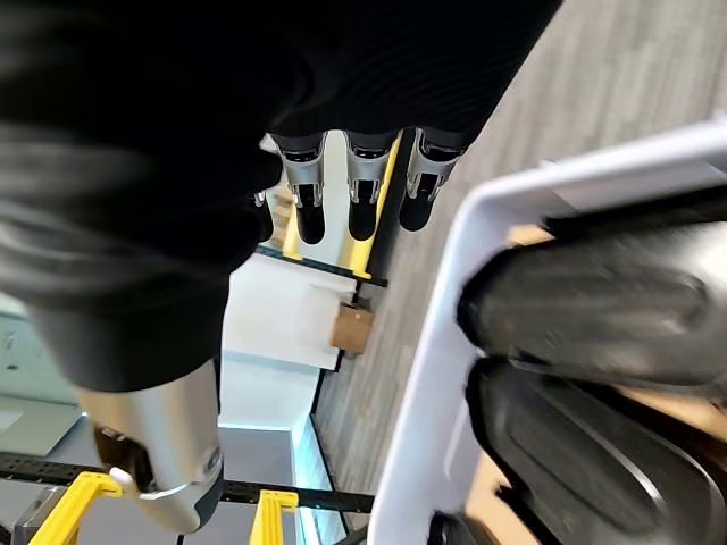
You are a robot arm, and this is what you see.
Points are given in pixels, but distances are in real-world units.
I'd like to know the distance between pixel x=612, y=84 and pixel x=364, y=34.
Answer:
1045 mm.
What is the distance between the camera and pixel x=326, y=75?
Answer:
62 mm.
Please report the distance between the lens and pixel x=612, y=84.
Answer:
807 mm.
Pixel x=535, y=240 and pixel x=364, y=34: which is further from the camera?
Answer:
Pixel x=535, y=240.
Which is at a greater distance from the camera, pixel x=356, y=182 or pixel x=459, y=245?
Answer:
Pixel x=459, y=245.
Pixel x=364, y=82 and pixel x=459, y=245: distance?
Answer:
364 mm.
